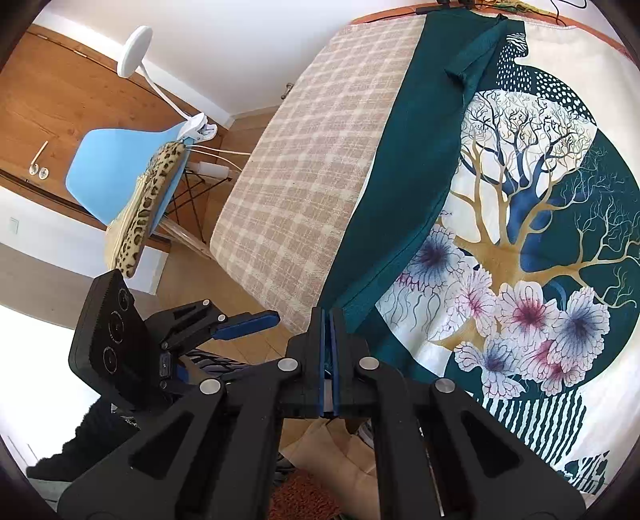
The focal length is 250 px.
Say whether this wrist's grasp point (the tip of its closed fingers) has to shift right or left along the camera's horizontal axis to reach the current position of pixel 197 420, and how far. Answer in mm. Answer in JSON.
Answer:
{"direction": "left", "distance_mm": 35}

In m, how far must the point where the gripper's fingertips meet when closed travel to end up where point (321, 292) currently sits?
0.105

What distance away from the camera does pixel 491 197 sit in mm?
162

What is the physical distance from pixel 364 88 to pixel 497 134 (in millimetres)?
195

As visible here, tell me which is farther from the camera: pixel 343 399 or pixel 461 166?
pixel 461 166

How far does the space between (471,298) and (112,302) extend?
0.839 feet

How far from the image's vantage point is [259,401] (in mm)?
60

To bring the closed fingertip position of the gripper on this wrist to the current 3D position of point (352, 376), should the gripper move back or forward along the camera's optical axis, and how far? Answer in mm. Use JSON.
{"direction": "back", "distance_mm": 53}

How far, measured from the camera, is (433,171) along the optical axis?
0.617 ft

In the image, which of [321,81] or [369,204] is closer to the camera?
[369,204]

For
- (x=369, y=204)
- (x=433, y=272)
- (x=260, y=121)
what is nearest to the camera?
(x=433, y=272)

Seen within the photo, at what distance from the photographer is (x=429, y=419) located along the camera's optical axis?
0.197 ft

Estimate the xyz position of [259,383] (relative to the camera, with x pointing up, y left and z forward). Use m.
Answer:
(-0.041, 0.020, 0.069)

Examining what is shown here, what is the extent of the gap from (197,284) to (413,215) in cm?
120.0

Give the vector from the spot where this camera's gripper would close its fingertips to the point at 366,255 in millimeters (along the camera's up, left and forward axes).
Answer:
(34, -36, 75)

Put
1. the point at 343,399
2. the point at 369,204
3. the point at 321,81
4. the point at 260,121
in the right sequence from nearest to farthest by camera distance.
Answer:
the point at 343,399 → the point at 369,204 → the point at 321,81 → the point at 260,121

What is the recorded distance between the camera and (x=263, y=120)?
1168 mm

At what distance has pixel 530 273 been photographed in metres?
0.132

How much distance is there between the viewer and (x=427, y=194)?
7.39 inches

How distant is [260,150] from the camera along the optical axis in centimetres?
39.7

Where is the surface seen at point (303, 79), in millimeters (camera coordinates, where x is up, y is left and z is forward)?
(338, 36, 393)

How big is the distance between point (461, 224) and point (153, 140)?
0.965 metres

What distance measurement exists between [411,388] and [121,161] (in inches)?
39.60

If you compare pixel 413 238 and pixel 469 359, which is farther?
pixel 413 238

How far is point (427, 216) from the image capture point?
18.4cm

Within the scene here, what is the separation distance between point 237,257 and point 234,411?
0.303 meters

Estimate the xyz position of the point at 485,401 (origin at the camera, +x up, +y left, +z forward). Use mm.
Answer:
(-107, -119, 124)
